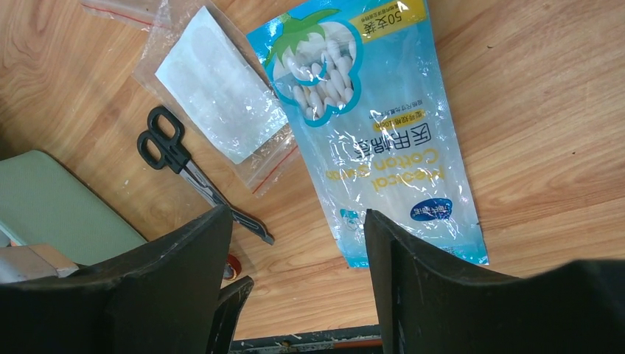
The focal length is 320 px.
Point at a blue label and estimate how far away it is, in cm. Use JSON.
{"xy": [433, 209], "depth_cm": 18.3}
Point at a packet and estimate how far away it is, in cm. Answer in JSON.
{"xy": [346, 51], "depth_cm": 16.2}
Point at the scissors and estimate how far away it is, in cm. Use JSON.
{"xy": [175, 158], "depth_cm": 26.4}
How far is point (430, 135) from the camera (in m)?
0.164
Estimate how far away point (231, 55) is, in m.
0.199
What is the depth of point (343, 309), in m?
0.263
